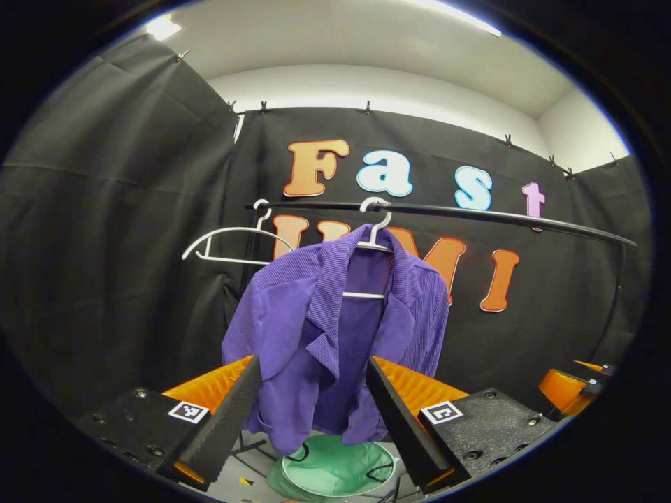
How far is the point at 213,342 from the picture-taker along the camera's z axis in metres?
0.837

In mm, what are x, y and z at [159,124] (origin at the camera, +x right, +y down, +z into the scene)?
(-584, -506, 454)

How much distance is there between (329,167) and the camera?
2.821 ft

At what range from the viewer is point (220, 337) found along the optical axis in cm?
88.0

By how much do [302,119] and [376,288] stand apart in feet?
3.271

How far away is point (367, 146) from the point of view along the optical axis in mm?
853

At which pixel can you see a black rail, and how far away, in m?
(500,218), 0.262 m

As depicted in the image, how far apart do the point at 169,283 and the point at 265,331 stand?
59.1 centimetres

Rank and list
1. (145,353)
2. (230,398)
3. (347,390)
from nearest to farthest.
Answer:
1. (230,398)
2. (347,390)
3. (145,353)

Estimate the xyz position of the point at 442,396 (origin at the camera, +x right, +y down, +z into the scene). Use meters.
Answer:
(0.056, 0.083, 0.081)

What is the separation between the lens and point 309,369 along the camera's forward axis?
334 mm

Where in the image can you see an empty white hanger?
(234,241)

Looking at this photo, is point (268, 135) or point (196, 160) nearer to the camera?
point (196, 160)

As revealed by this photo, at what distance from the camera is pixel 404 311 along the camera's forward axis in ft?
1.131

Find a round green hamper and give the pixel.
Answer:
[337, 467]

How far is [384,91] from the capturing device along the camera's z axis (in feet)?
2.928

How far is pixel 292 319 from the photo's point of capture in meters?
0.318

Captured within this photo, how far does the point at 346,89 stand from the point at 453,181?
2.635ft

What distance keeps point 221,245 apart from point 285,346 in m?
0.760

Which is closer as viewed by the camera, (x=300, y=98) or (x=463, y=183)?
(x=463, y=183)

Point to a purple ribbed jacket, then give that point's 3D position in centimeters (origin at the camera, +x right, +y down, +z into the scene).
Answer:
[332,335], at (-0.3, 14.9, 32.5)
